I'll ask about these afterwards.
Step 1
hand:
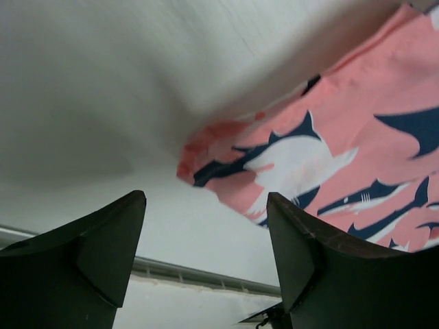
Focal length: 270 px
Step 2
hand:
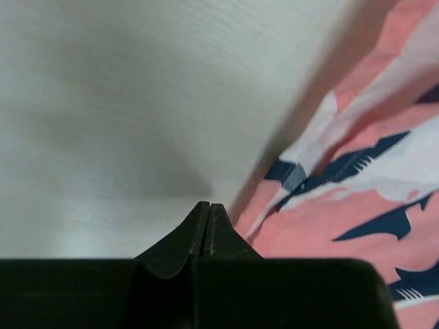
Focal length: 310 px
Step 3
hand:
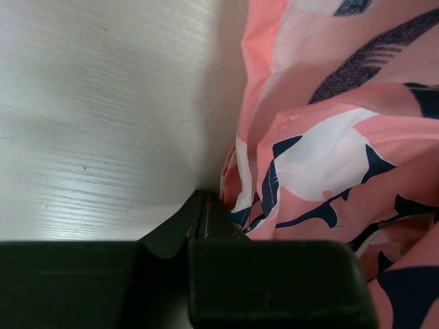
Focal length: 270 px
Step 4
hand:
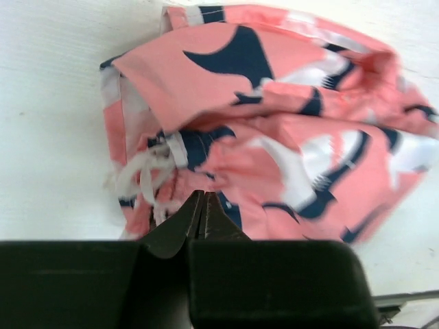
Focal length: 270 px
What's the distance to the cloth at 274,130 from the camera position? Around 17.0 centimeters.
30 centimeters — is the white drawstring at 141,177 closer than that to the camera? Yes.
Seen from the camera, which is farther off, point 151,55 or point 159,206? Point 159,206.
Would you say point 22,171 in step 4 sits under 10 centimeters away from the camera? No.
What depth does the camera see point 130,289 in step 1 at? Around 27.8 centimeters.
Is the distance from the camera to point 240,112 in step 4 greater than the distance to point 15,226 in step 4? No.
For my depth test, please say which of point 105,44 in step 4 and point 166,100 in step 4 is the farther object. Point 105,44 in step 4.
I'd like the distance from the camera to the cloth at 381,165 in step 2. Around 14.1 centimeters.
